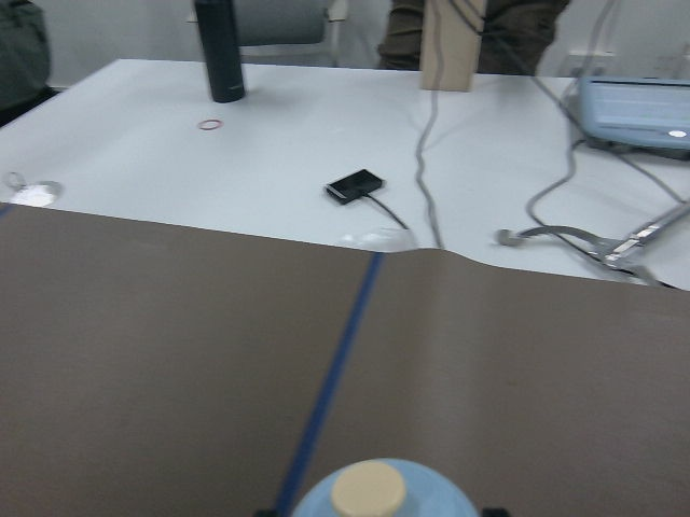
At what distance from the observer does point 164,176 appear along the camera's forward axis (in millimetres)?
652

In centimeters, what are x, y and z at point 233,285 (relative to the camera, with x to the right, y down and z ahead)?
(-9.9, 2.3, 44.4)

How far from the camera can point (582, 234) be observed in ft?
1.714

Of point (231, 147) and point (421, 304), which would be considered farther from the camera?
point (231, 147)

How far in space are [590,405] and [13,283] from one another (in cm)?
50.8

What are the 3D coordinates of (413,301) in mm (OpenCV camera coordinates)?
(56, 33, 408)

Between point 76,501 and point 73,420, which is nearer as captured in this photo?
point 76,501

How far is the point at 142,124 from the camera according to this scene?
788 millimetres

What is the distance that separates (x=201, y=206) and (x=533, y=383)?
409 millimetres

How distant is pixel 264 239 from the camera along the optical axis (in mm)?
493

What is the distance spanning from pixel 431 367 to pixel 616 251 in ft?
0.844

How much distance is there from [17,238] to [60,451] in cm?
29.8

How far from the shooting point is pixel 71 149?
73.7 cm

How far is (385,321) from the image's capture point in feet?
1.293

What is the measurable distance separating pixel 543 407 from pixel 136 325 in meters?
0.321

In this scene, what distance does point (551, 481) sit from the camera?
28.7 centimetres

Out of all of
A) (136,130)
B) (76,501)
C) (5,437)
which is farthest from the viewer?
(136,130)

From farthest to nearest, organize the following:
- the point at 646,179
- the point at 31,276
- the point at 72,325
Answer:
1. the point at 646,179
2. the point at 31,276
3. the point at 72,325

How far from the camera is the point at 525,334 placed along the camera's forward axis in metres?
0.373

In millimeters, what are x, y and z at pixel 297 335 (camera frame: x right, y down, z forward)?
(-38, 59, 392)

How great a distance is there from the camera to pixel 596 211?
1.825 feet

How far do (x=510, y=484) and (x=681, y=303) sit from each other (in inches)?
8.30

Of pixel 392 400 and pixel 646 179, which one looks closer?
pixel 392 400
